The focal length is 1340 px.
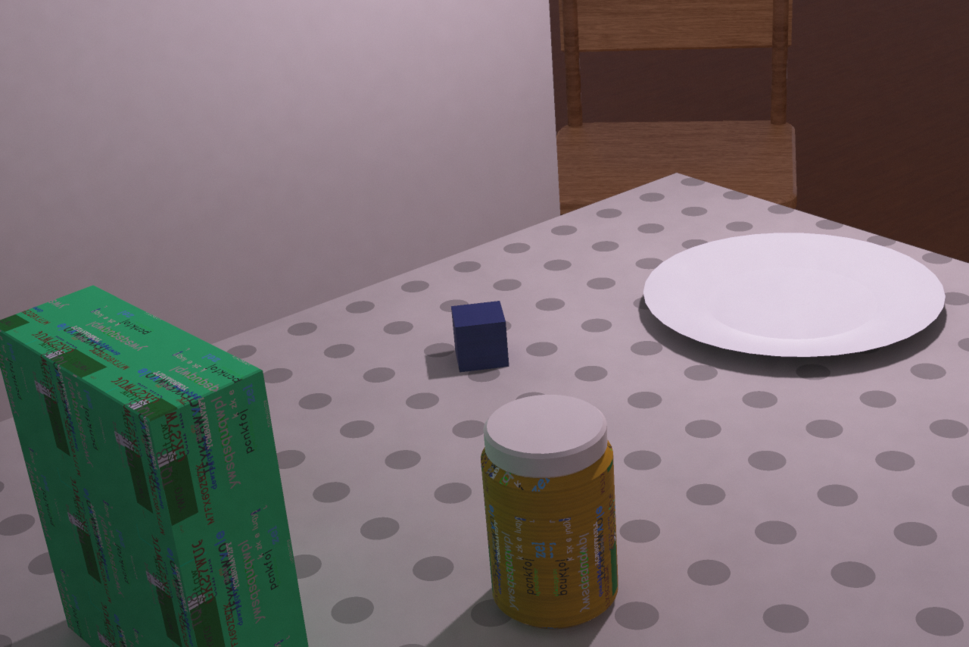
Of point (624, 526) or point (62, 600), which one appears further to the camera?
point (624, 526)

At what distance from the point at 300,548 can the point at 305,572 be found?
2.6 centimetres

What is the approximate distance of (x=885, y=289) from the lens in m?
1.084

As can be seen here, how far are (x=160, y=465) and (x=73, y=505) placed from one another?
4.91 inches

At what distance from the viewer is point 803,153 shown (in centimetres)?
368.5

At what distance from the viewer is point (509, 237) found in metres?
1.262

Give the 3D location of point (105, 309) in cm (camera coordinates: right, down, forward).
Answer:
(-19.7, -0.7, 69.7)

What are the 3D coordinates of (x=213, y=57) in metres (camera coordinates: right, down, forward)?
(-0.253, -0.248, 1.251)

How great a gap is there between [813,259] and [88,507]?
2.249 feet

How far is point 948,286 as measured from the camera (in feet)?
3.598

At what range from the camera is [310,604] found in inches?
30.73

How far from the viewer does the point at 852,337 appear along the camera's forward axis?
3.303ft

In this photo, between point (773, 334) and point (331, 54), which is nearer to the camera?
point (773, 334)

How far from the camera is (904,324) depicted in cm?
101.5

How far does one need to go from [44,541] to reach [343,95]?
2.066 feet

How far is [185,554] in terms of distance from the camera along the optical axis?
0.621 metres

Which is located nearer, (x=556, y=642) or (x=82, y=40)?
(x=556, y=642)

